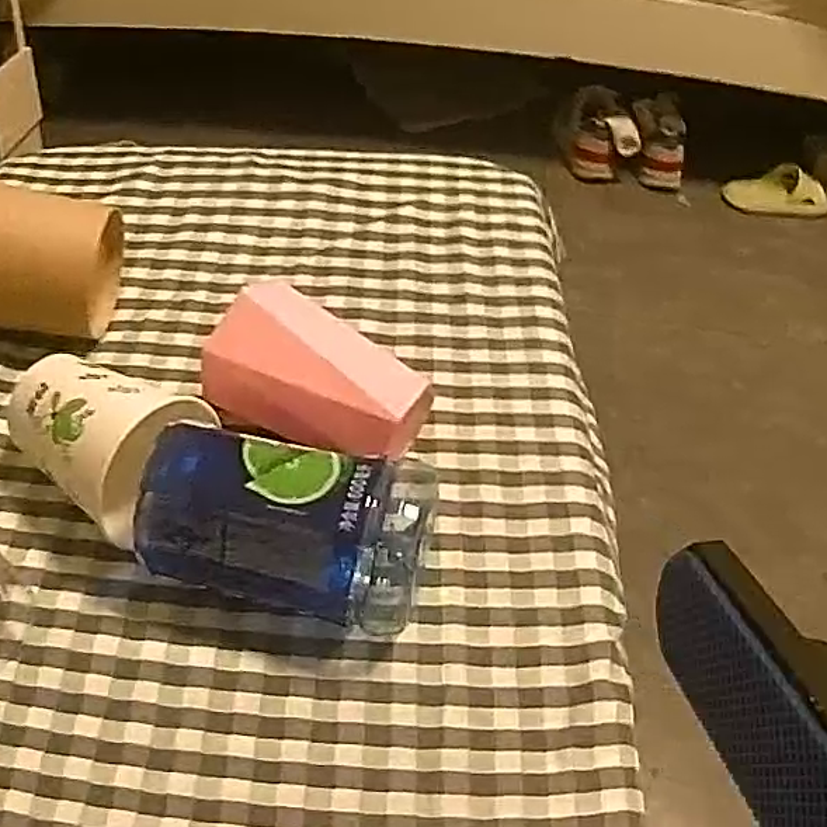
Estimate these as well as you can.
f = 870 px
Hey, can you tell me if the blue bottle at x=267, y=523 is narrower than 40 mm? No
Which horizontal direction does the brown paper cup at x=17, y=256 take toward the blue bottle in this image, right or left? right
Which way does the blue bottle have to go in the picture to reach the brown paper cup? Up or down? up
